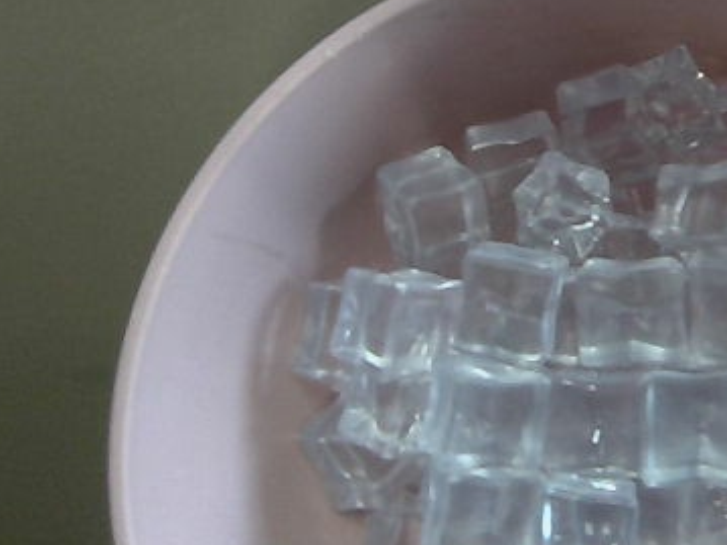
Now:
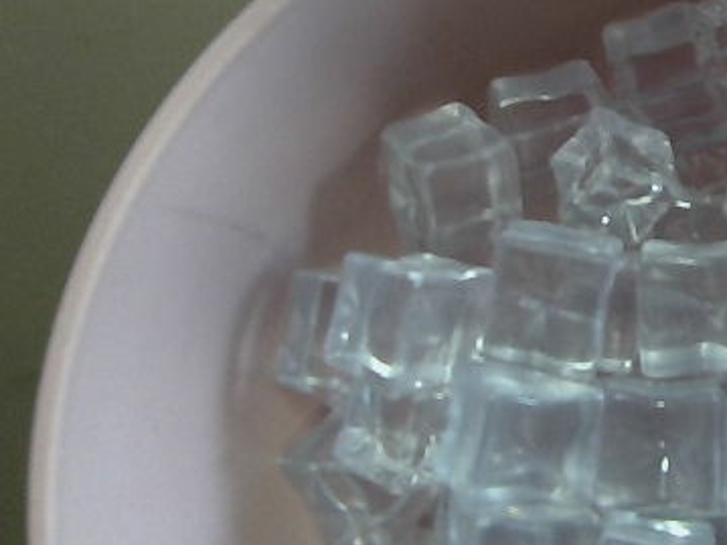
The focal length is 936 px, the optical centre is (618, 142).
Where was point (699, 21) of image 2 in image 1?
[632, 81]
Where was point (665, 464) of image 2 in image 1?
[597, 435]
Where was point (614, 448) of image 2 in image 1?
[561, 424]
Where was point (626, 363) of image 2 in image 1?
[573, 357]
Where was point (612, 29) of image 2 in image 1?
[565, 86]
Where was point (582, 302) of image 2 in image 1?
[533, 308]
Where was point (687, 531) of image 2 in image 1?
[615, 487]
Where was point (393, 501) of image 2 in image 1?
[388, 470]
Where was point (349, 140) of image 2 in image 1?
[351, 178]
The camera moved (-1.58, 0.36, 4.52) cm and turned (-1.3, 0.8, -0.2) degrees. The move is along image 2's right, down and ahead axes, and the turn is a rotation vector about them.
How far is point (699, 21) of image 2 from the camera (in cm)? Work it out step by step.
Same point in image 1: (632, 81)
Lens distortion: small
Without the rotation = (632, 81) rotated by (1.3, -0.8, 0.2) degrees = (619, 60)
Disparity in x = 619 − 699 = -80 px
Pixels from centre = 619 − 618 = 1 px
Depth = (focal length × move right − pixels from centre × move ahead) ÷ disparity = (936 × (-1.58) − 1 × 4.52) ÷ (-80) = (-1478.88 − 4.52) ÷ (-80) = -1483.4 ÷ (-80) = 18.5 cm
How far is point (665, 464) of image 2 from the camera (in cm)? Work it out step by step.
Same point in image 1: (597, 435)
Lens distortion: small
Without the rotation = (597, 435) rotated by (1.3, -0.8, 0.2) degrees = (583, 412)
Disparity in x = 583 − 665 = -82 px
Pixels from centre = 583 − 618 = -35 px
Depth = (focal length × move right − pixels from centre × move ahead) ÷ disparity = (936 × (-1.58) − (-35) × 4.52) ÷ (-82) = (-1478.88 − (-158.2)) ÷ (-82) = -1320.68 ÷ (-82) = 16.1 cm
